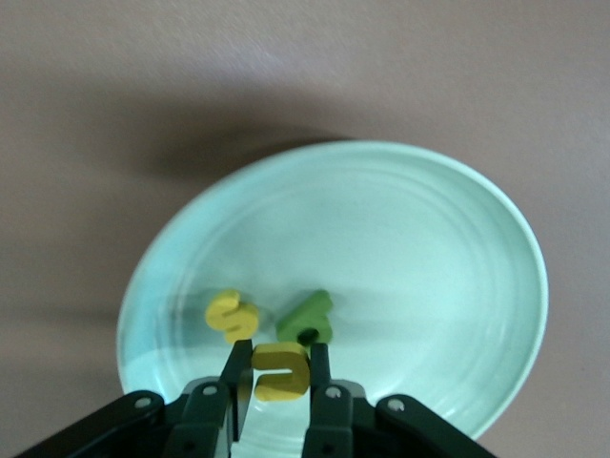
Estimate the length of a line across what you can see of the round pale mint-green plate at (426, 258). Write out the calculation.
Real size ≈ 18.2 cm
Edge pixels: (144, 256), (547, 303)
Apparent size = √((547 - 144)² + (303 - 256)²) = 406 px
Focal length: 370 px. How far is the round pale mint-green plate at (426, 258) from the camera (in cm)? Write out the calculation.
Distance from the camera = focal length × real size / apparent size = 370 × 18.2 / 406 = 16.6 cm
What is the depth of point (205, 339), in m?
0.179
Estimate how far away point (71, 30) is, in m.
0.133
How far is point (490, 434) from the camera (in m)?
0.234
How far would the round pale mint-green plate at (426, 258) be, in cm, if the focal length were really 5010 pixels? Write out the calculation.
Distance from the camera = focal length × real size / apparent size = 5010 × 18.2 / 406 = 224.6 cm
